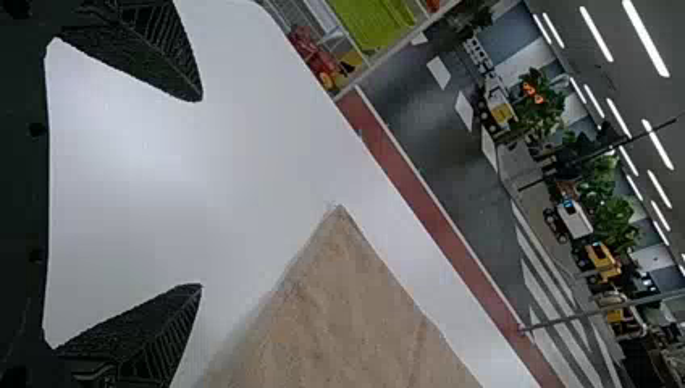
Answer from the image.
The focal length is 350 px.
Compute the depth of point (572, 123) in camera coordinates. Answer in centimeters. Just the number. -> 687.7
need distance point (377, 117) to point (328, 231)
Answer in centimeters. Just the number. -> 277.9
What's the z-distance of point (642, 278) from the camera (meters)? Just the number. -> 6.768
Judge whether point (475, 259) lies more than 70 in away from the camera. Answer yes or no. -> Yes.
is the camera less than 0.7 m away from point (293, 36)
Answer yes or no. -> No.
